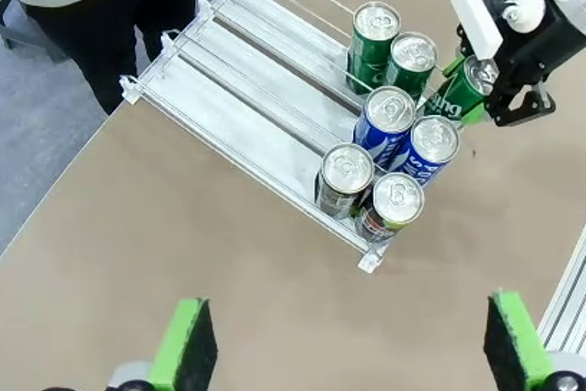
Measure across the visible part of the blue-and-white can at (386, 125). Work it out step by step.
Actual size ≈ 4.8 cm
Endpoints: (363, 113), (405, 136)
Size in the image = sqrt((405 - 363)^2 + (136 - 113)^2) = 48 px
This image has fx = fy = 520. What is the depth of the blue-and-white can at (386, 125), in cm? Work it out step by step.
Distance from the camera = focal length * actual size / size in the image = 520 * 4.8 / 48 = 52.0 cm
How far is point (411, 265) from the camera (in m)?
0.603
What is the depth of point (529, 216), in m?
0.646
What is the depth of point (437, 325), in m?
0.581
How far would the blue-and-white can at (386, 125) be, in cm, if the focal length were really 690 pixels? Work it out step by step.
Distance from the camera = focal length * actual size / size in the image = 690 * 4.8 / 48 = 69.0 cm
